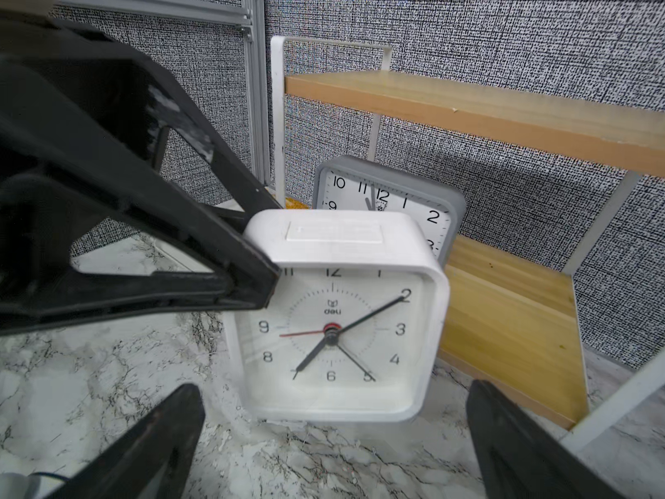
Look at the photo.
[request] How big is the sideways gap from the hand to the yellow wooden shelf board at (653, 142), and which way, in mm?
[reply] Right 155mm
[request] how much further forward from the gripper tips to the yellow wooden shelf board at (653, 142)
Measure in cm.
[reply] ~8.1cm
